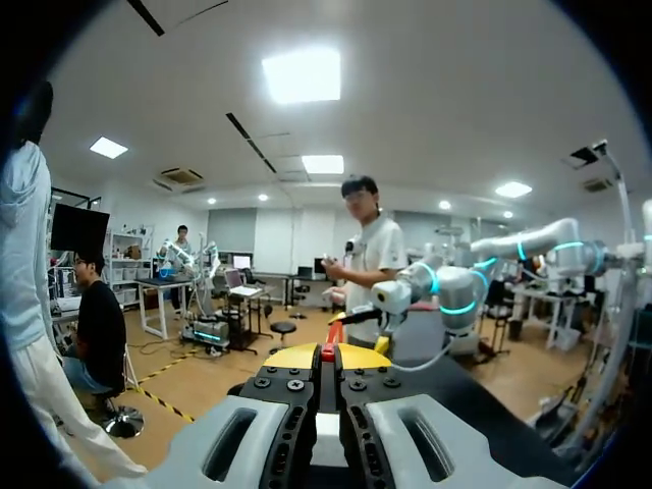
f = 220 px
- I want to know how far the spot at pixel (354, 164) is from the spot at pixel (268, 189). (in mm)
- roughly 1859mm
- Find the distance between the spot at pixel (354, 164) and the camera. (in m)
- roughly 3.109m
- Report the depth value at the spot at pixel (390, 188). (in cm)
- roughly 386.6cm
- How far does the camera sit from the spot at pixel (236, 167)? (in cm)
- roughly 311.7cm
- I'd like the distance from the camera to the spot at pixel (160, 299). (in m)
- roughly 2.079m
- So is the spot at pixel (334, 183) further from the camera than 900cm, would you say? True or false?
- false
